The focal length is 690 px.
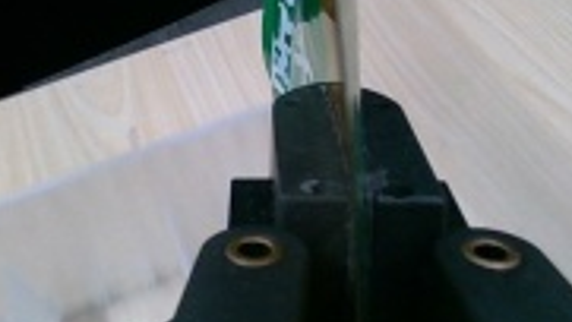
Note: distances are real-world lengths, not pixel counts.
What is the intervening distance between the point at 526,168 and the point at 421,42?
0.370ft

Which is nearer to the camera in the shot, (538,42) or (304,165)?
(304,165)

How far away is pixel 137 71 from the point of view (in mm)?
457

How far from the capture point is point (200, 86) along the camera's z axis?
1.455ft

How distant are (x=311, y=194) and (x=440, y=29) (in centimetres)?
40.8

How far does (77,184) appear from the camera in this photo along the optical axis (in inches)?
11.77

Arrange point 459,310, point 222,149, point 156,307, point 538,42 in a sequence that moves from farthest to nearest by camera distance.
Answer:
point 538,42
point 156,307
point 222,149
point 459,310

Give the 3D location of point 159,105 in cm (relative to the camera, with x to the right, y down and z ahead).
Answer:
(-8.1, -3.6, 43.7)

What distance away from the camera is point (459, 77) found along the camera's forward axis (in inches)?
17.20

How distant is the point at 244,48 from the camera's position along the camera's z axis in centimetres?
46.0

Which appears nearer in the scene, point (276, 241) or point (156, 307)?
point (276, 241)

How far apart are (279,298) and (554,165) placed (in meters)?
0.362

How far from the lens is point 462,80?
43.6 centimetres

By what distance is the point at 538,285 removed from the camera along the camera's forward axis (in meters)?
0.067

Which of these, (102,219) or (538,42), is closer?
(102,219)

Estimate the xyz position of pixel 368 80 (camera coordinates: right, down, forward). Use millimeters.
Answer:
(52, -52, 442)

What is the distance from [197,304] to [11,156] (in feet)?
1.291

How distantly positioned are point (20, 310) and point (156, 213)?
0.282 feet

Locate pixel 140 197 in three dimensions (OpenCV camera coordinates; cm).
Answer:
(-6.7, 1.6, 31.9)

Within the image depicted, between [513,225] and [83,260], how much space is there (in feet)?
0.727

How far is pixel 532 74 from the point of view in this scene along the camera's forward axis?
1.423 ft

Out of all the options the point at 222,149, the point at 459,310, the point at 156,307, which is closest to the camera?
the point at 459,310

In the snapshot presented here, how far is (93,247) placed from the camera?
1.086 feet
